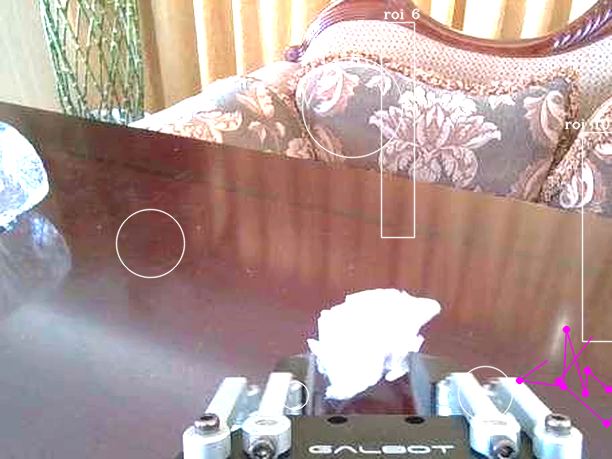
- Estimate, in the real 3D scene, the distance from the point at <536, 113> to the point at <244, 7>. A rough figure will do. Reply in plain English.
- The direct distance between the point at <536, 113> and the point at <244, 7> works out to 5 feet.
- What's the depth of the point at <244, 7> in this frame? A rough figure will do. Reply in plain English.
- The point at <244, 7> lies at roughly 7 feet from the camera.
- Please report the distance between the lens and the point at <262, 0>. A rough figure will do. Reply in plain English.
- The point at <262, 0> lies at roughly 7 feet from the camera.
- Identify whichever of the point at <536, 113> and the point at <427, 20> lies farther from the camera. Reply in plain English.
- Looking at the point at <536, 113> and the point at <427, 20>, the one further back is the point at <427, 20>.
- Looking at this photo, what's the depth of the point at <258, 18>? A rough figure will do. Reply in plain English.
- The range from the camera to the point at <258, 18> is 7 feet.
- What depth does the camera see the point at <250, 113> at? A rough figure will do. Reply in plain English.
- From the viewpoint of this photo, the point at <250, 113> is 4 feet away.
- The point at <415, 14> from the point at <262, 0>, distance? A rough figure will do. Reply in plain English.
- The distance of the point at <415, 14> from the point at <262, 0> is about 3 feet.
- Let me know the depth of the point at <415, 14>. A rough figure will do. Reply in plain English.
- The camera sees the point at <415, 14> at a depth of 5 feet.
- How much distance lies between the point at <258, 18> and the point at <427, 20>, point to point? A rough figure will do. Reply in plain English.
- Taking depth into account, the point at <258, 18> and the point at <427, 20> are 3 feet apart.
